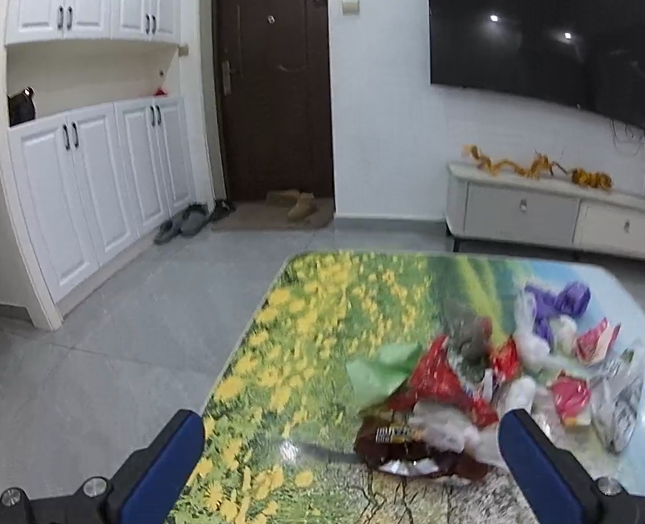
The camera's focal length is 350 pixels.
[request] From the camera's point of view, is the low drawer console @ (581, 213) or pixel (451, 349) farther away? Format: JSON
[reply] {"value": "low drawer console @ (581, 213)"}
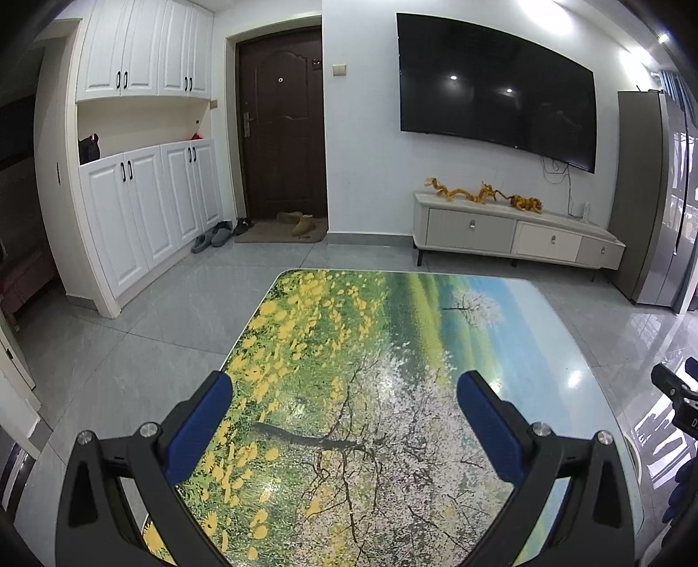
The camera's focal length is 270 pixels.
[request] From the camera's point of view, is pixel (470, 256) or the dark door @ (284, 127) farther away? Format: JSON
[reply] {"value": "dark door @ (284, 127)"}
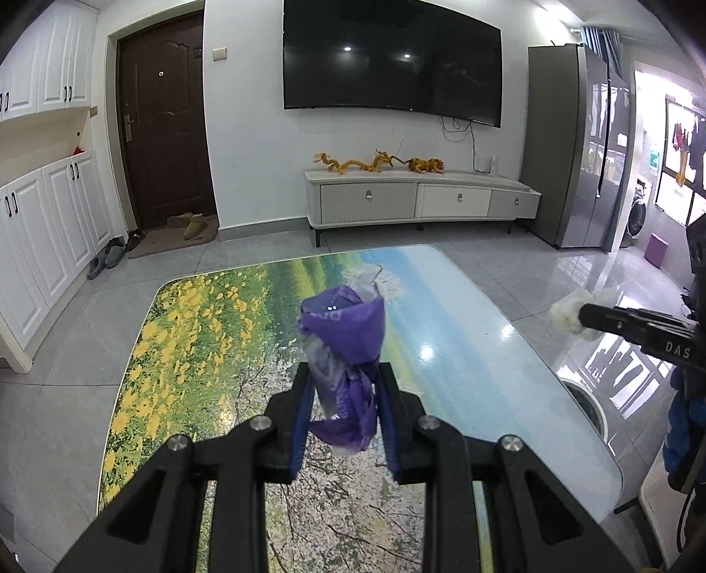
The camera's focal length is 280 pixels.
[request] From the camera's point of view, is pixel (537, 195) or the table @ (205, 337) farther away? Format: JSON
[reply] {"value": "pixel (537, 195)"}
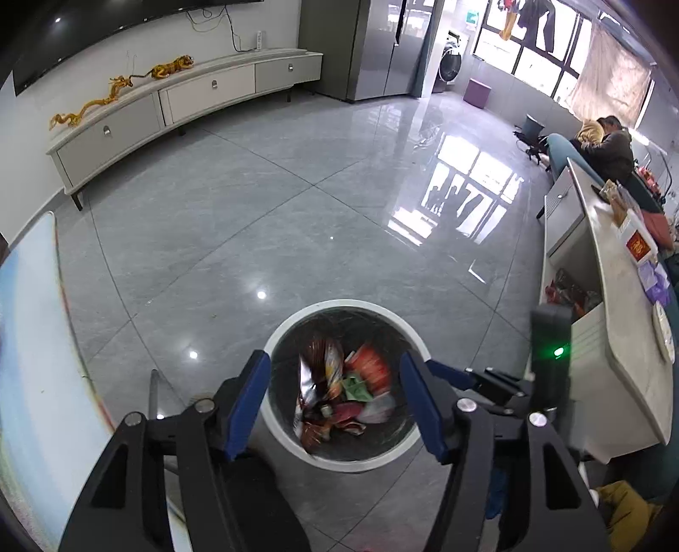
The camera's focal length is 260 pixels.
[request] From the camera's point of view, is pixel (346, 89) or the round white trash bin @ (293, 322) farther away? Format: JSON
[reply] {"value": "pixel (346, 89)"}
